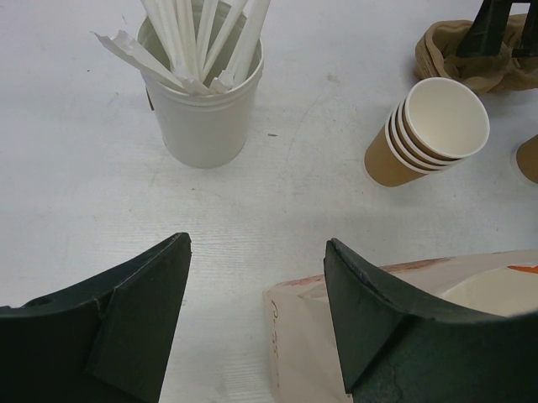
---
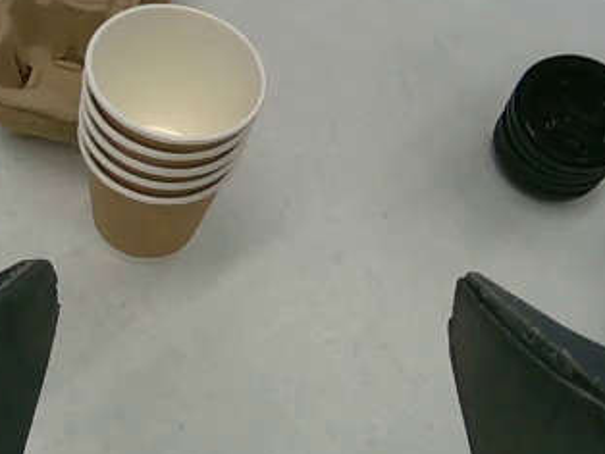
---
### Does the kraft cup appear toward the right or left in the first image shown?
right

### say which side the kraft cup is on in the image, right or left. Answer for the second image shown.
left

